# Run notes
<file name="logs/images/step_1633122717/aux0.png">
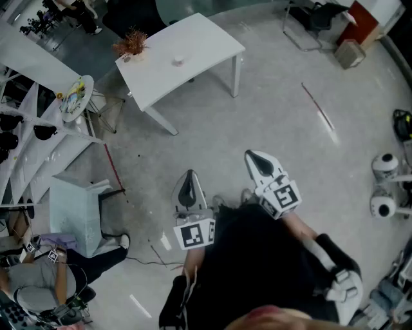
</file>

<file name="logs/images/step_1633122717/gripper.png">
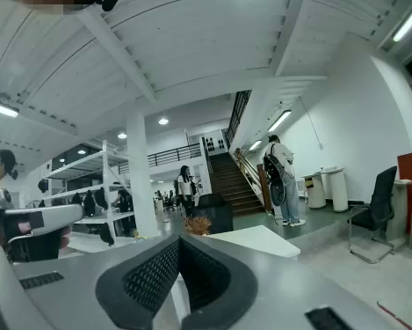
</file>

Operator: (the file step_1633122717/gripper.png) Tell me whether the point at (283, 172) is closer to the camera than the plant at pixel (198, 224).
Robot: No
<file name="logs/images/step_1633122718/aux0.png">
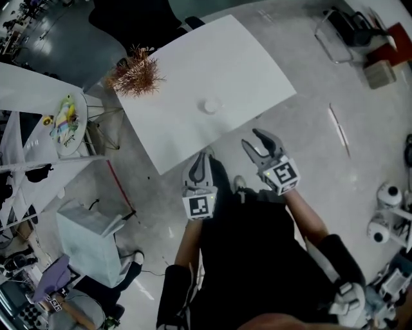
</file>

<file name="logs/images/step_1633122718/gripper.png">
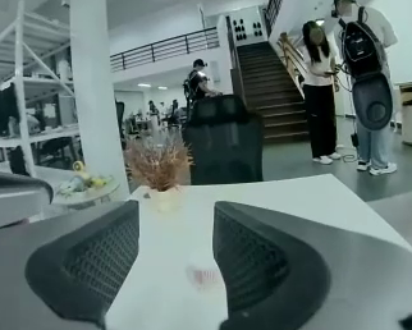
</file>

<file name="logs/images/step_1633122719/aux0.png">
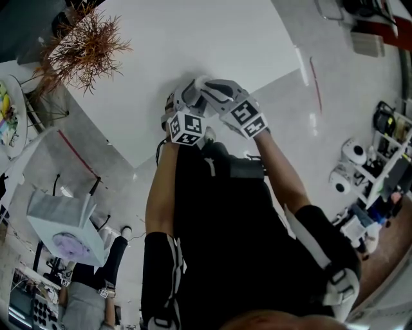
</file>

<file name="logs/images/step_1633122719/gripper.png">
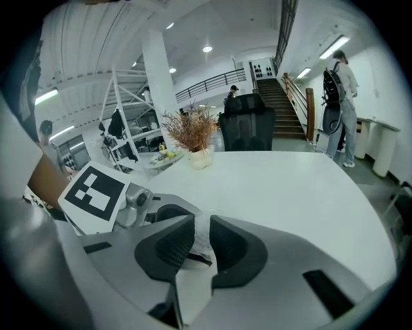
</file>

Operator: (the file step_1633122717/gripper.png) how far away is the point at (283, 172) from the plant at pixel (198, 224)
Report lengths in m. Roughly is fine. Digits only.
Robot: 1.7
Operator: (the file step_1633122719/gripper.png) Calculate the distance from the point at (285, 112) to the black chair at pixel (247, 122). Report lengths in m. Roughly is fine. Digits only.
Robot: 2.8
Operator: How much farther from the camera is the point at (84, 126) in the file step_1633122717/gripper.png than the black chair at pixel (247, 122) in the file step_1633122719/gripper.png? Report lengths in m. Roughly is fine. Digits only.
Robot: 1.2
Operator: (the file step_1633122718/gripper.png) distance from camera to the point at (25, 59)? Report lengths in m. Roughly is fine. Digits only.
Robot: 1.3
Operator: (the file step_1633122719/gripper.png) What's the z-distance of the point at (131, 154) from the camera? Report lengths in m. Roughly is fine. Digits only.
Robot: 1.0
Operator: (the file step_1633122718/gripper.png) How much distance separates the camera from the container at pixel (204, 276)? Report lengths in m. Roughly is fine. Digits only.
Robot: 0.4
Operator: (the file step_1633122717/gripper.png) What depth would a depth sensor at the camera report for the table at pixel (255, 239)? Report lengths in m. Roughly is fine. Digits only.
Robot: 0.9
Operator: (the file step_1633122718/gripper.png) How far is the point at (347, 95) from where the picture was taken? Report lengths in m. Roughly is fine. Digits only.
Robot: 3.7
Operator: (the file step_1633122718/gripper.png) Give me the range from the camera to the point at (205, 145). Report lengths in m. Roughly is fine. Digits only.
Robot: 1.2
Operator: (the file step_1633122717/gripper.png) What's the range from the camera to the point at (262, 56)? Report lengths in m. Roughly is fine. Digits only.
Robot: 1.6
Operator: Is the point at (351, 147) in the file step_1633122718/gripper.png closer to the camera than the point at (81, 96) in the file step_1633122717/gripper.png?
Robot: No
